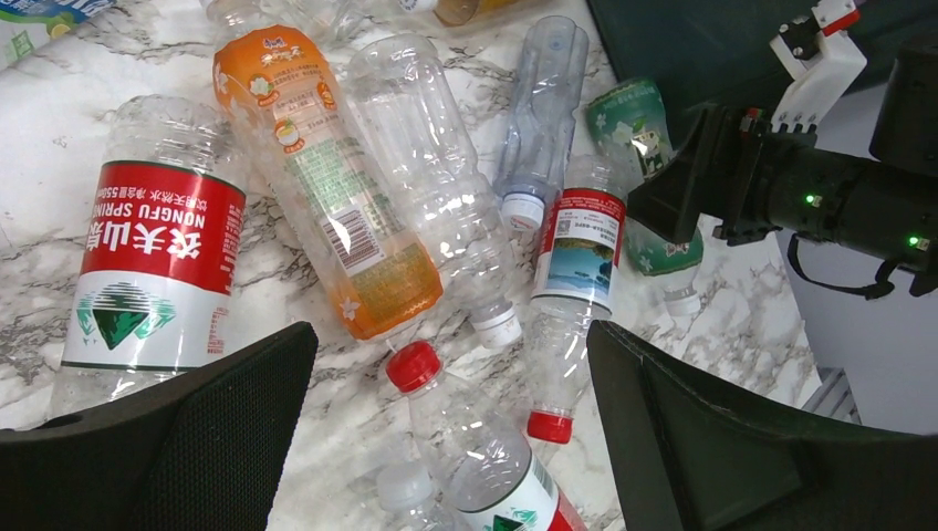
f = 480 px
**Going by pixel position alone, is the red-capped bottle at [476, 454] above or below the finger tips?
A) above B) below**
B) below

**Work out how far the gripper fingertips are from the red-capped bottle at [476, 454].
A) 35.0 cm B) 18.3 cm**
B) 18.3 cm

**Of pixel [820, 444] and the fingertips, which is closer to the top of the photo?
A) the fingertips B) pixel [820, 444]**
A) the fingertips

